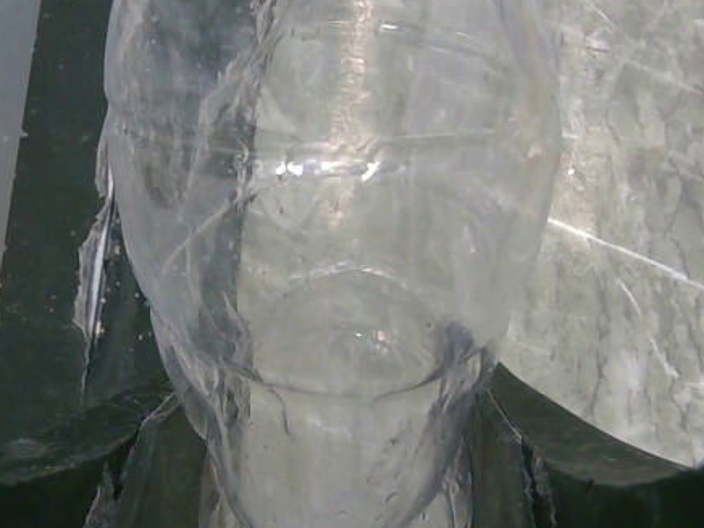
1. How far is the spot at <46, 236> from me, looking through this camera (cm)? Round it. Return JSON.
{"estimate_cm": 31}
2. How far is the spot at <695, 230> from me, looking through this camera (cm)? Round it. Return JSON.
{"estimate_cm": 26}
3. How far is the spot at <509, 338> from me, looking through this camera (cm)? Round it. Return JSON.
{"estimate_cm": 27}
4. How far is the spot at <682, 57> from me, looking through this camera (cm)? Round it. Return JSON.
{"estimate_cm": 27}
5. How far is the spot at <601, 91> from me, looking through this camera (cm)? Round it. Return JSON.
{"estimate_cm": 28}
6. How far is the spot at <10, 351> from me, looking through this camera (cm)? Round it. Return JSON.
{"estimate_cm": 30}
